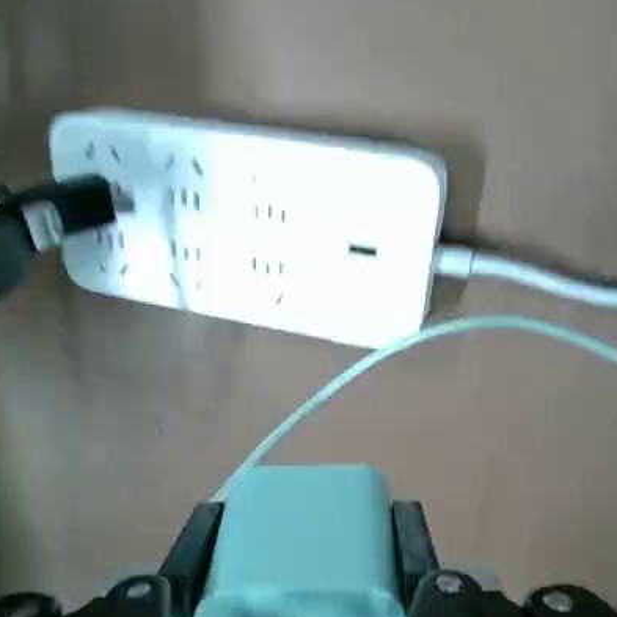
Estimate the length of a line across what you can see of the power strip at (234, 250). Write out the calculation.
Real size ~ 8.9 cm
Edges: (224, 317), (254, 127)
Apparent size = sqrt((254 - 224)**2 + (317 - 127)**2) = 192 px
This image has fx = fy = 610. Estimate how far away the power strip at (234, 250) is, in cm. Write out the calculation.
Depth = focal length * real size / apparent size = 610 * 8.9 / 192 = 28.3 cm
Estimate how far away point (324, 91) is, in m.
0.269
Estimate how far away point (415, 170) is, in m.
0.246
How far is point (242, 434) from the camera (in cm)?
35.7
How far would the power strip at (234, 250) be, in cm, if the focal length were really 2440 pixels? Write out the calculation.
Depth = focal length * real size / apparent size = 2440 * 8.9 / 192 = 113.1 cm
